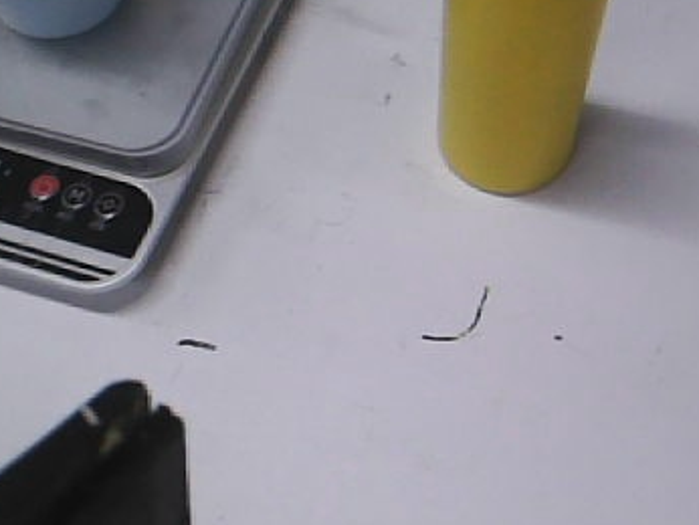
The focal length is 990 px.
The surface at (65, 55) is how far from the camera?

Around 0.443 m

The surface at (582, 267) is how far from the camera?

Around 0.425 m

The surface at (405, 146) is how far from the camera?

Around 0.459 m

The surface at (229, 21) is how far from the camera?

Around 0.452 m

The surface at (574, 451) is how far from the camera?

Around 0.387 m

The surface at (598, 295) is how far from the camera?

Around 0.418 m

